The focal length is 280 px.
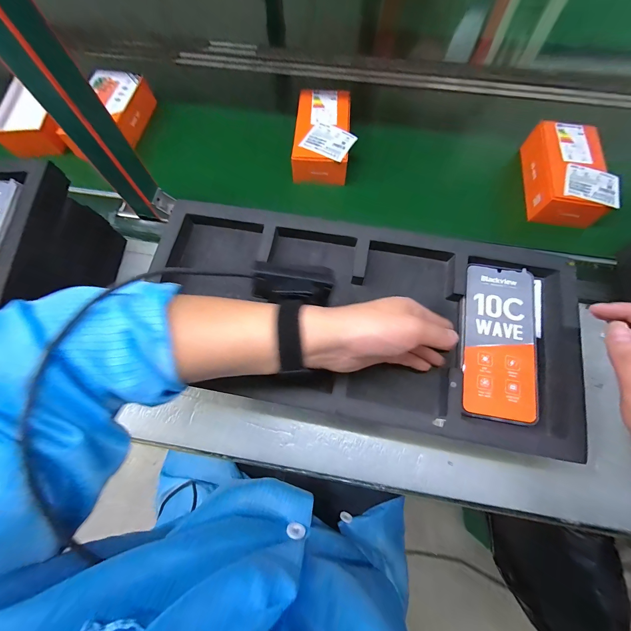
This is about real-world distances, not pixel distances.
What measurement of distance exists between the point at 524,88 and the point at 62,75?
0.841m

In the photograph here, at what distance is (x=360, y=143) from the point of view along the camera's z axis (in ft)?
2.374

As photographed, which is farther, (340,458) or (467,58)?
(467,58)

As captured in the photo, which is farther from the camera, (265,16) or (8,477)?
(265,16)

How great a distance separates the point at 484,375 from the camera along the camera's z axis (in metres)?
0.299

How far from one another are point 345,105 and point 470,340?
0.499 meters

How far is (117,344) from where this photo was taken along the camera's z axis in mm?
186

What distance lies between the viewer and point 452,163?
2.289ft

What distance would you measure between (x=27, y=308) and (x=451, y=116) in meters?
0.842

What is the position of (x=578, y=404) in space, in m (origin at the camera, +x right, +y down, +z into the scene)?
(0.267, 0.090, 0.282)

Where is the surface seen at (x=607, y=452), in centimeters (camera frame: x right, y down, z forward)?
(37.7, 17.6, 35.9)

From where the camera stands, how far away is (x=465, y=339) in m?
0.309

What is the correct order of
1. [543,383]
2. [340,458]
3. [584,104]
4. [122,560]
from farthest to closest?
[584,104] → [340,458] → [543,383] → [122,560]

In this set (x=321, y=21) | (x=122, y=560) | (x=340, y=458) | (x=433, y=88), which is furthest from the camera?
(x=321, y=21)

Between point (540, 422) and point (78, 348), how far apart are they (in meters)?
0.417

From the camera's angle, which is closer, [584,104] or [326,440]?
[326,440]

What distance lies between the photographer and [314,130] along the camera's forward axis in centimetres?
50.9

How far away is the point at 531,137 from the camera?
53.8 cm

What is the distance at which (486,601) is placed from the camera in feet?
2.773

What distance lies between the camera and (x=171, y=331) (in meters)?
0.198

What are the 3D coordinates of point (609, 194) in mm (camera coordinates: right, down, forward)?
(478, -197, 453)

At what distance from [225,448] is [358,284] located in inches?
11.48

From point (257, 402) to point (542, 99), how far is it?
82.1 centimetres
